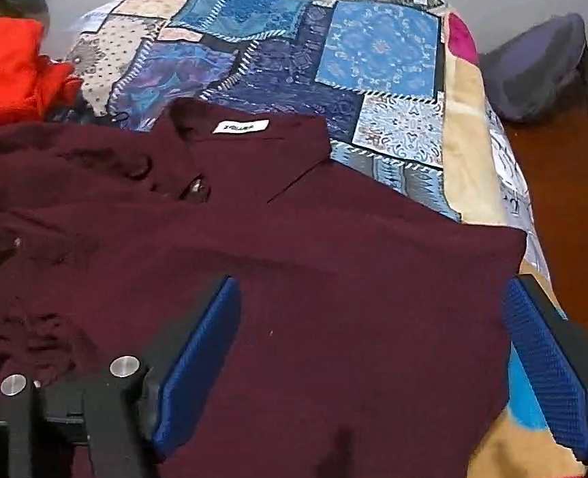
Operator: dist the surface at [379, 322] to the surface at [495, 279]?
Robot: That's roughly 92mm.
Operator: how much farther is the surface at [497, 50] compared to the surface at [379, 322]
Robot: The gap is 950mm.
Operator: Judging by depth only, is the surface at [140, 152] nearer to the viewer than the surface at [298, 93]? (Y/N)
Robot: Y
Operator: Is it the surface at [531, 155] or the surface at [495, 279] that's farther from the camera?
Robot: That would be the surface at [531, 155].
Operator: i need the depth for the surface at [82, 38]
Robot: The depth is 655mm.
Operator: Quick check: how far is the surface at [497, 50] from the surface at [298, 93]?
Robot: About 1039mm, straight-line.
